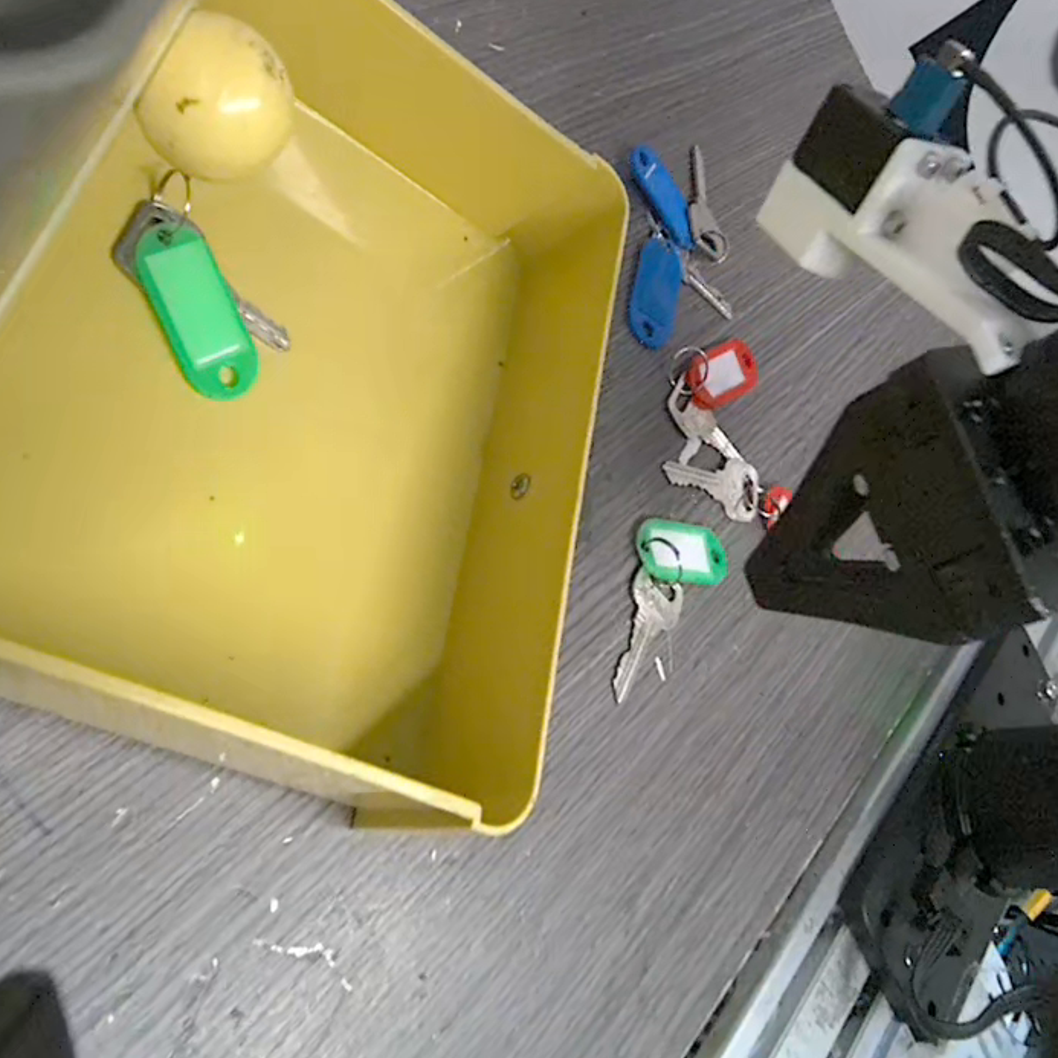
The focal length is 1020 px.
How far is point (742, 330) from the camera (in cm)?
46.9
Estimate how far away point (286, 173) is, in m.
0.326
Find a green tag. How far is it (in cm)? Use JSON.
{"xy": [180, 274], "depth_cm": 28.1}
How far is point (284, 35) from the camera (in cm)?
30.6
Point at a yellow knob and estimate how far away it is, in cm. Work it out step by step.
Location: (222, 101)
Opposite edges: (181, 170), (263, 37)
Span in the image = √((263 − 181)² + (170 − 37)²) = 156 px
Actual span ≈ 4.2 cm
Distance from the camera = focal length × actual span / span in the image = 1020 × 4.2 / 156 = 27.5 cm
